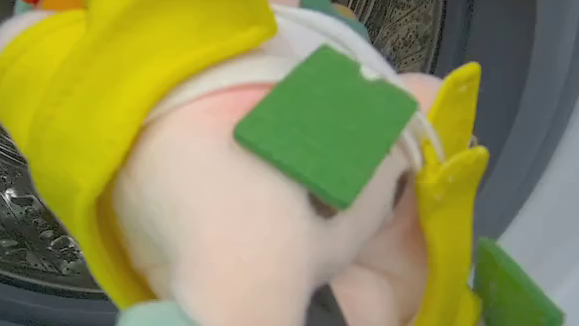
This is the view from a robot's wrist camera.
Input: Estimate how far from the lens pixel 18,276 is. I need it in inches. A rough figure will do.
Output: 11 inches
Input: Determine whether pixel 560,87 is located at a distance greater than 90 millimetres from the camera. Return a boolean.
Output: true
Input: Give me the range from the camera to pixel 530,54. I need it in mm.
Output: 178 millimetres
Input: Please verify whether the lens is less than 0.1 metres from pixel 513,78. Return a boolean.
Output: false
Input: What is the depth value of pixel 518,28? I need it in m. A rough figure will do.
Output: 0.18 metres
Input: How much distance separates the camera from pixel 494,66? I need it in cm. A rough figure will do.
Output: 20 centimetres
